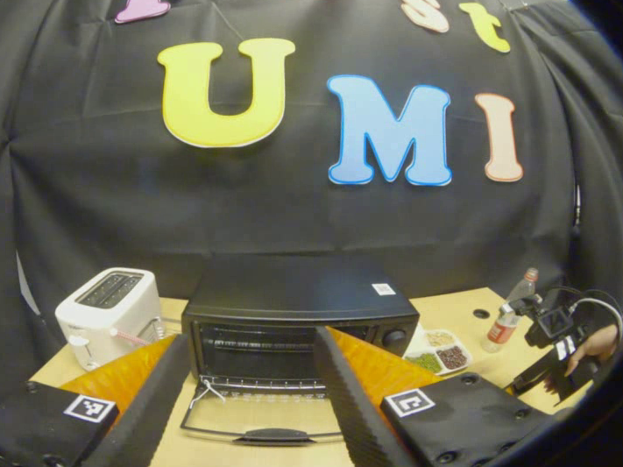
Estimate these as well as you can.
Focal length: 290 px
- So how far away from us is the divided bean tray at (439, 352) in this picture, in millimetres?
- 525 mm
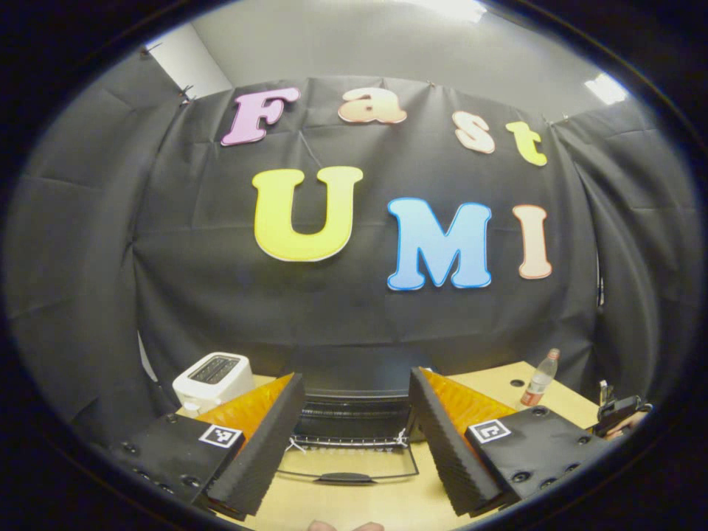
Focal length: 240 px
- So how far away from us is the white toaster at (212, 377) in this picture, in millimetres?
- 411 mm
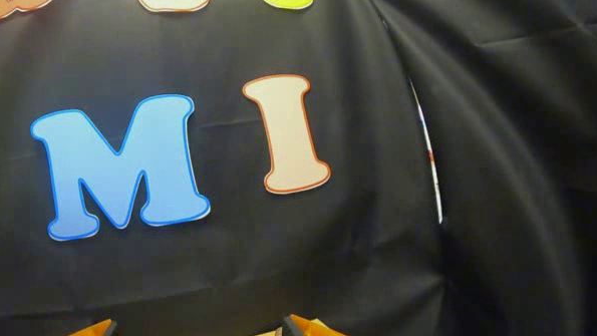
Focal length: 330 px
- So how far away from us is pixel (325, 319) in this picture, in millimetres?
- 744 mm
